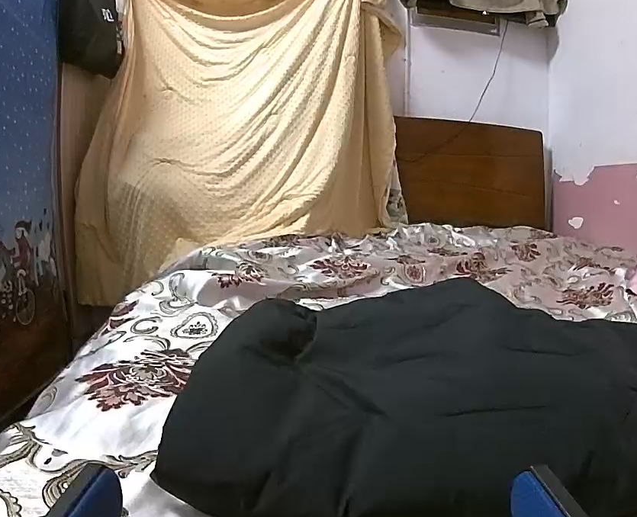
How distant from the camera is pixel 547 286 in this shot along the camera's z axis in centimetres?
104.4

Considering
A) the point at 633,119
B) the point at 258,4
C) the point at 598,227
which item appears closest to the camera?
the point at 633,119

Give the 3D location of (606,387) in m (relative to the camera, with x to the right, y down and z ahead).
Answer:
(0.215, 0.088, 0.292)

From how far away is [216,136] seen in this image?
162.9 cm

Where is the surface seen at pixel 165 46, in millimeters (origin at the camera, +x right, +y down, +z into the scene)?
(-616, -890, 1727)

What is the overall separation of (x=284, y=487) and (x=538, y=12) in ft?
7.640

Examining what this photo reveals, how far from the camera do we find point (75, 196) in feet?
4.925

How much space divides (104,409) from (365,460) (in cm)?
23.0

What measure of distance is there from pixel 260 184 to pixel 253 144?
169mm

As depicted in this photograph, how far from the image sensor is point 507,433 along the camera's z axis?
0.263 meters

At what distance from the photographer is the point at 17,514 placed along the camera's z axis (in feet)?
0.626

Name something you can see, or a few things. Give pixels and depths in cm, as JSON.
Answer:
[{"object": "black padded jacket", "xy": [447, 406], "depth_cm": 28.1}, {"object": "wooden headboard", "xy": [470, 170], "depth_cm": 202.1}, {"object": "yellow sheet", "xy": [241, 109], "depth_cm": 170.5}]

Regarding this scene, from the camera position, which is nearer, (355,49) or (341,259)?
(341,259)

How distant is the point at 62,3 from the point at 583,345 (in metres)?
1.663

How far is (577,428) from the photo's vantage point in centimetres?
26.4

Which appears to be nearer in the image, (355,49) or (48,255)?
(48,255)

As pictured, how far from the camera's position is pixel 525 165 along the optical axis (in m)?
2.023

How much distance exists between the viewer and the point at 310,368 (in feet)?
1.148
